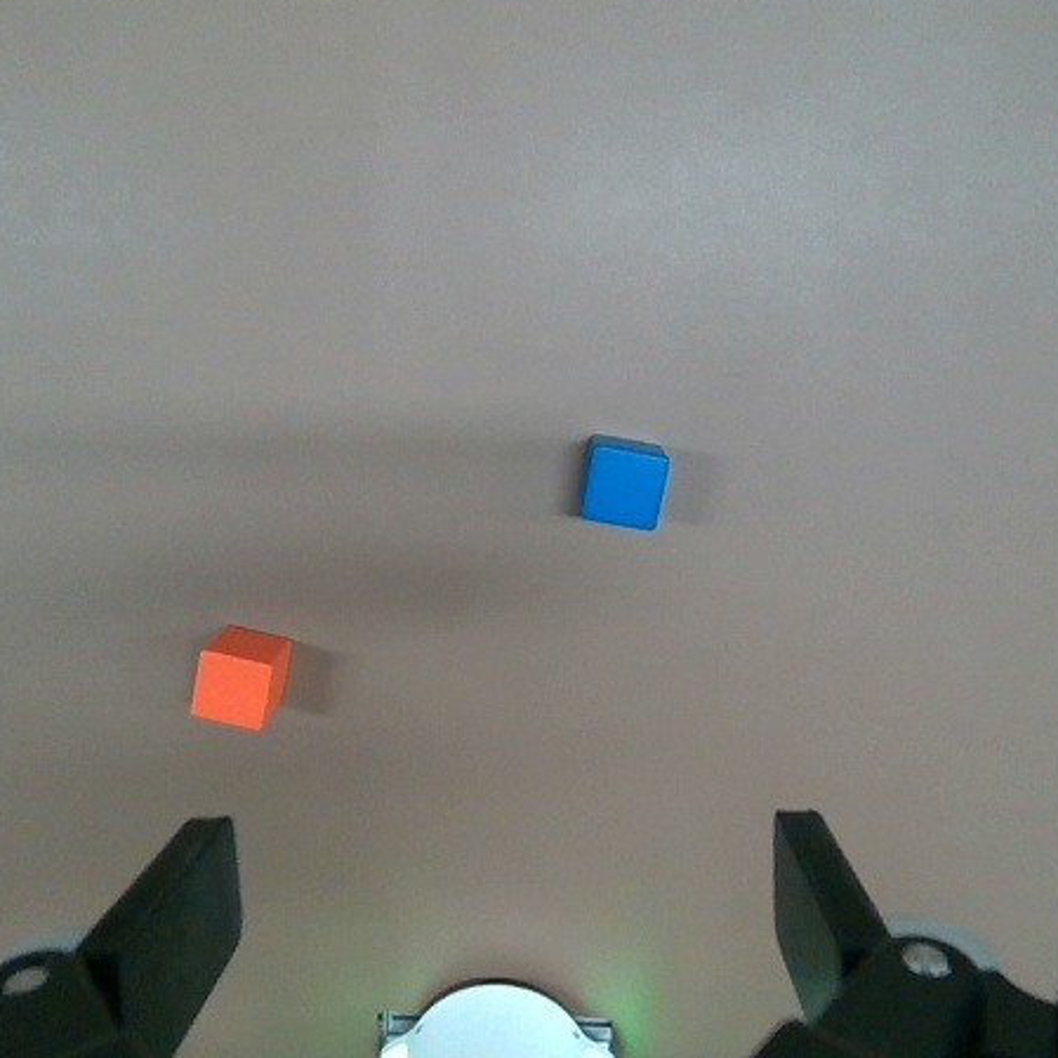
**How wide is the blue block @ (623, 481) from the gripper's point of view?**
5.3 centimeters.

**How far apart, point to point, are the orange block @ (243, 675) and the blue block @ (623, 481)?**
28.7 centimeters.

